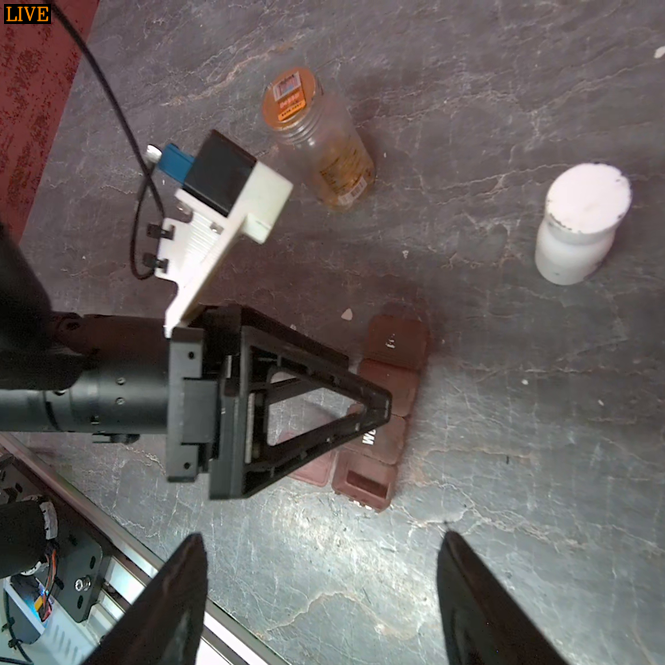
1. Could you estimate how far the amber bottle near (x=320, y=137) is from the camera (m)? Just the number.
0.242
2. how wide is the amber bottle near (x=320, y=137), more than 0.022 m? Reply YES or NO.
YES
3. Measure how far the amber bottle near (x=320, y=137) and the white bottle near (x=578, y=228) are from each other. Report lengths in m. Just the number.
0.151
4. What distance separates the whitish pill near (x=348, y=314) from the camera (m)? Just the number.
0.298
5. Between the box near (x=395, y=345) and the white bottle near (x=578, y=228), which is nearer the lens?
white bottle
